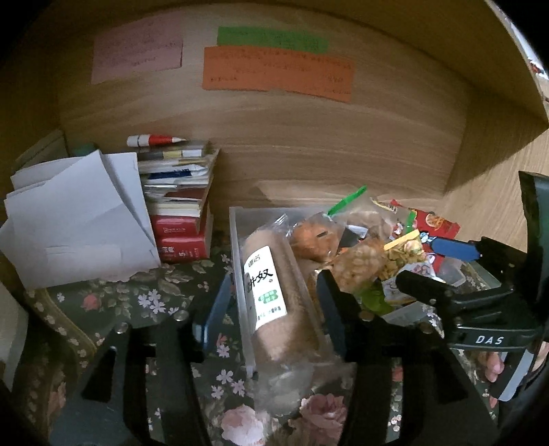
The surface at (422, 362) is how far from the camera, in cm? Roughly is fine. Estimated at 5 cm.
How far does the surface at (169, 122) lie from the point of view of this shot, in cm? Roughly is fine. Estimated at 24 cm.
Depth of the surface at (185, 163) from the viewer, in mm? 194 mm, roughly.
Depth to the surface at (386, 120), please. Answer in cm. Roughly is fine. 28 cm, roughly.
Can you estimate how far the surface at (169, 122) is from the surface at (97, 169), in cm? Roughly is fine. 14 cm or so.
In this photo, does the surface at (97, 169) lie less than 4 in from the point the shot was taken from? no
